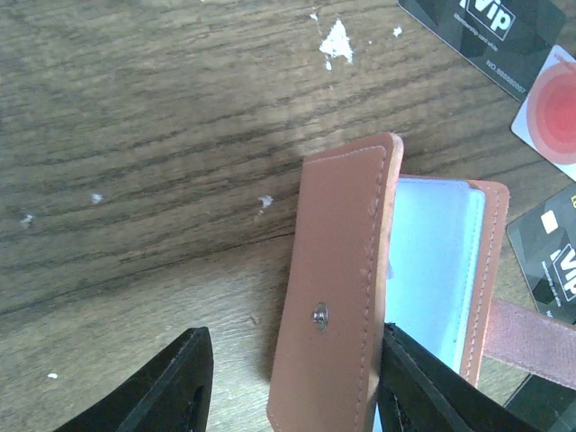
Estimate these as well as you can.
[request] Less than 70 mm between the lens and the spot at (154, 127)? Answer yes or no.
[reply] No.
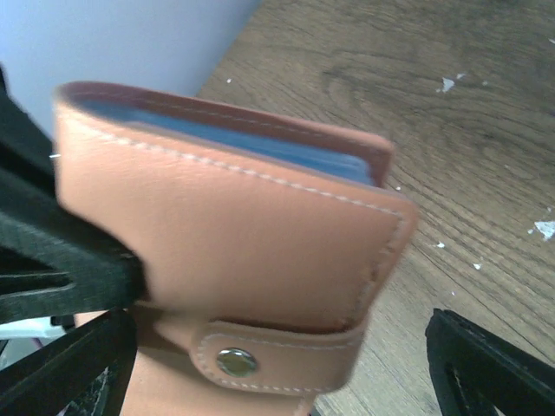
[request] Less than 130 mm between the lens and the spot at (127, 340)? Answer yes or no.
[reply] Yes.
